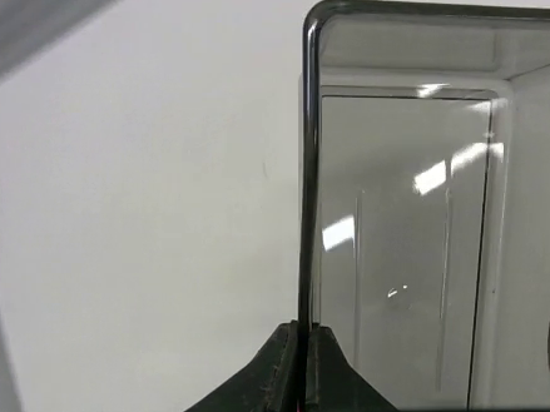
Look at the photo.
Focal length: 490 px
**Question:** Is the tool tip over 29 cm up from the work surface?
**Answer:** No.

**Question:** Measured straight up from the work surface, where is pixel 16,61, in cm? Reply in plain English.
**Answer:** It's 0.0 cm up.

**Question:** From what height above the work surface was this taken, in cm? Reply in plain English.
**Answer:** It's 30.9 cm up.

